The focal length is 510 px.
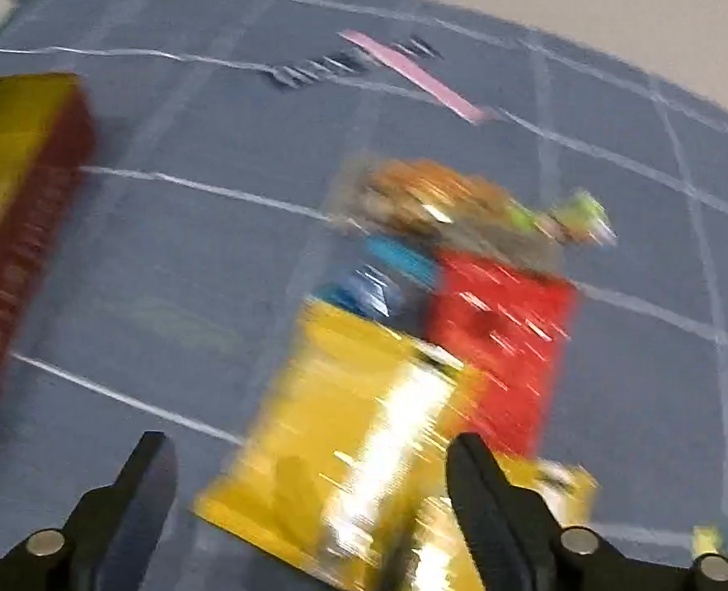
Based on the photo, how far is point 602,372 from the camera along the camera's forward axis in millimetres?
236

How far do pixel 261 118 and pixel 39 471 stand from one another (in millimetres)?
240

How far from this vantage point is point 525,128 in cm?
32.9

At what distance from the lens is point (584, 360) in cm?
23.9

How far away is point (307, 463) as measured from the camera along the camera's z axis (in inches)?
6.95

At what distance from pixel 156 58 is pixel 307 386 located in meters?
0.294

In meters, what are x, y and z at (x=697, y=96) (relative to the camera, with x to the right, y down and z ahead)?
(0.345, -0.201, 0.409)

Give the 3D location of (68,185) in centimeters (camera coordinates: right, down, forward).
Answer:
(-16.7, -6.4, 25.0)

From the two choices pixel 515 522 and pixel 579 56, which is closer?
pixel 515 522

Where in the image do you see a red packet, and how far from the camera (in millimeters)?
(503, 335), 201 millimeters

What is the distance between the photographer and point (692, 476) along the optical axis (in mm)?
210

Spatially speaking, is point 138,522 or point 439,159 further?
point 439,159

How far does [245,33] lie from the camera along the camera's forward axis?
0.362 metres

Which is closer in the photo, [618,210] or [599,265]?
[599,265]

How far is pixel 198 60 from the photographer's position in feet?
1.103

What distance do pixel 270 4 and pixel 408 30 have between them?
12.3 cm

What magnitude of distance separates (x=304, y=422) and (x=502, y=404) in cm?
7.8

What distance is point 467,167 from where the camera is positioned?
0.299m
